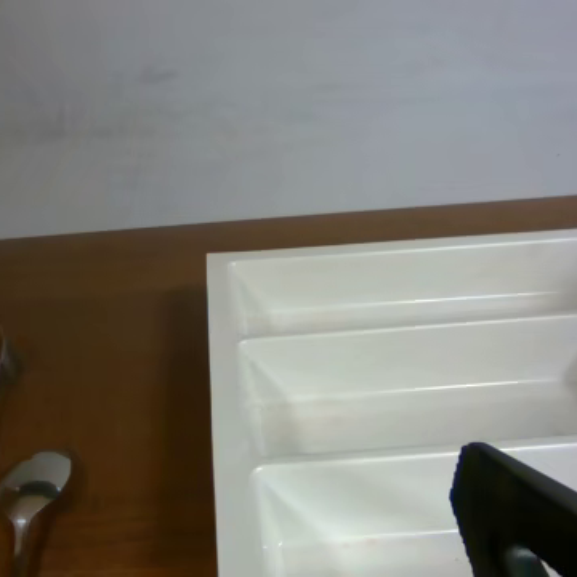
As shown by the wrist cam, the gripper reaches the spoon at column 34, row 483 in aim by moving down.
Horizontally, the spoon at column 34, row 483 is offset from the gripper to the left.
